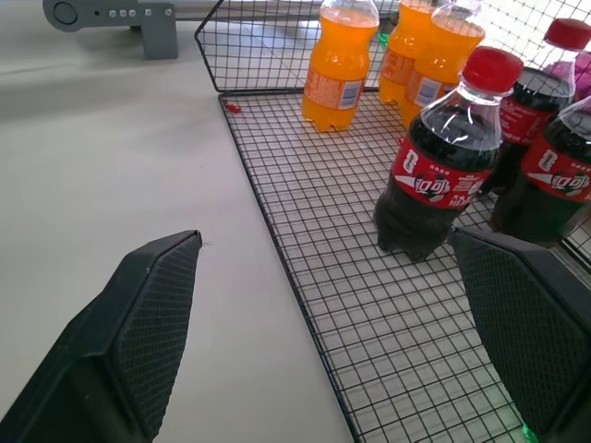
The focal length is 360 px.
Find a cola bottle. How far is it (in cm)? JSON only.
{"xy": [446, 157], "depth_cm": 23.9}
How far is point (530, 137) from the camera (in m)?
0.31
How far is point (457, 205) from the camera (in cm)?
26.2
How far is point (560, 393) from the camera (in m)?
0.06
